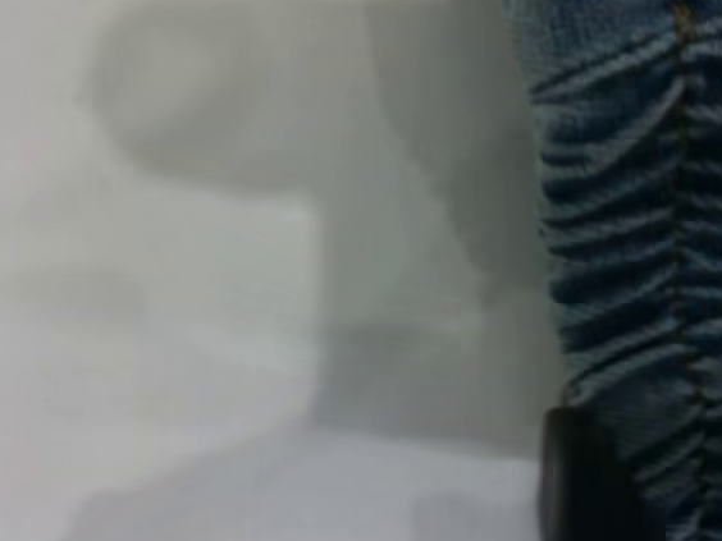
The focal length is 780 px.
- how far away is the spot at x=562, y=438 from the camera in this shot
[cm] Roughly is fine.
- I'd estimate 12 centimeters.
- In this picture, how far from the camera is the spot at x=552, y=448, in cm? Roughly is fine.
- Depth: 12 centimeters.
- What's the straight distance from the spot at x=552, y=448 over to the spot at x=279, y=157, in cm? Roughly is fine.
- 7 centimeters or so.
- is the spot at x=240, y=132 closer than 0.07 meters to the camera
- No.
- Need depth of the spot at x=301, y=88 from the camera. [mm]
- 135 millimeters.
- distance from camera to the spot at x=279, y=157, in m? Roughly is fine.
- 0.14 meters.
